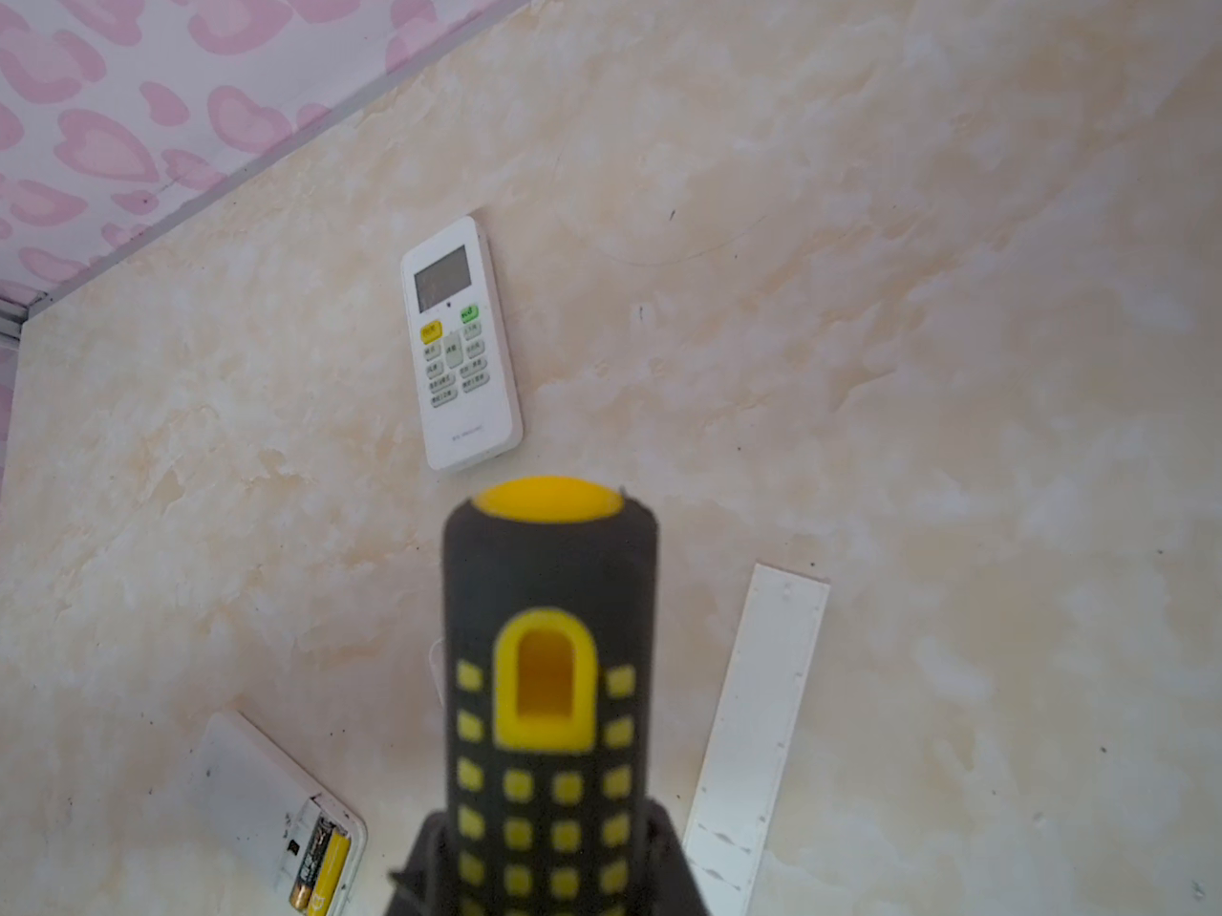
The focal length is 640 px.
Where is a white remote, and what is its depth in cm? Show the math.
Position in the image: (449, 287)
Edges: (436, 235), (478, 462)
Size in pixels = √((478 − 436)² + (462 − 235)²) = 231 px
Actual size ≈ 13.2 cm
Distance from the camera = focal length × actual size ÷ size in pixels = 640 × 13.2 ÷ 231 = 36.6 cm
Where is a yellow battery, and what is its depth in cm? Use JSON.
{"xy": [341, 841], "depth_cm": 33.3}
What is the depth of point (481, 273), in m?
0.35
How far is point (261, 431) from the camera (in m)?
0.44
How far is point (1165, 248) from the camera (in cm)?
22.2
